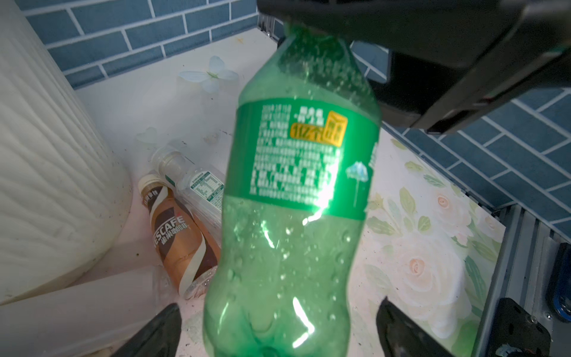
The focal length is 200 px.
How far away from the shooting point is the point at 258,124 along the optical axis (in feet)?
0.223

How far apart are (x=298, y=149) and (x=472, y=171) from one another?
57.1cm

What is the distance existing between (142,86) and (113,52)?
86 mm

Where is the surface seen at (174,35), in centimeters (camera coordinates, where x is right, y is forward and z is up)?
(-22.9, 44.1, 32.8)

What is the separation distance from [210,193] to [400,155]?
393 millimetres

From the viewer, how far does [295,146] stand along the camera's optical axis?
6.3 centimetres

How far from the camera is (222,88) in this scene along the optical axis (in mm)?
415

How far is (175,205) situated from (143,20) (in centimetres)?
37.7

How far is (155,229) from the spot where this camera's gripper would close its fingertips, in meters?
0.191

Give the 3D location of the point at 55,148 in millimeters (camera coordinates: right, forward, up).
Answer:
(-187, 168, 37)

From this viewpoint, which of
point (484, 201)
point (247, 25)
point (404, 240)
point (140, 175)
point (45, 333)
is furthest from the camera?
point (247, 25)

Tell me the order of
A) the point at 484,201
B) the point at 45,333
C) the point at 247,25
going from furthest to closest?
1. the point at 247,25
2. the point at 484,201
3. the point at 45,333

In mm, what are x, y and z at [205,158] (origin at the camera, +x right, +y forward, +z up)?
(-123, 336, 57)

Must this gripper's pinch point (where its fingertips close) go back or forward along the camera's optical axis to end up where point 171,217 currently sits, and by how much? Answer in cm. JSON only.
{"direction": "forward", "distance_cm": 13.5}

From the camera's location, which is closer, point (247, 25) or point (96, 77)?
point (96, 77)

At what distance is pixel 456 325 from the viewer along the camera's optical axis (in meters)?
0.291

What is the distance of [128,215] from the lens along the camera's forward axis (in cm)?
27.5

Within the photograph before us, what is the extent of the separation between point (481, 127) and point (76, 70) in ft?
2.506

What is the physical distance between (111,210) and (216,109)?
0.788 ft

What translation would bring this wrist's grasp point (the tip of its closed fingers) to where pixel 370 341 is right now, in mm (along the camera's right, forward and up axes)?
(122, 167, -127)

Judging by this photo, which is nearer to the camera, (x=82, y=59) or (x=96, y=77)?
(x=82, y=59)

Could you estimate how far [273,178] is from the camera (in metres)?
0.064

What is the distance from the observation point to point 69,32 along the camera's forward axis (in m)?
0.325

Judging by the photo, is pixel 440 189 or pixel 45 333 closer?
pixel 45 333

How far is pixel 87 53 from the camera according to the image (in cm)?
35.7

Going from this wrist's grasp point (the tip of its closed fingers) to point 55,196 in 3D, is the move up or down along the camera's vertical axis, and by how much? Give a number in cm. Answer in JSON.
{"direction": "up", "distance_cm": 5.0}

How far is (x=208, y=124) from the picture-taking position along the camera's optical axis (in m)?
0.369
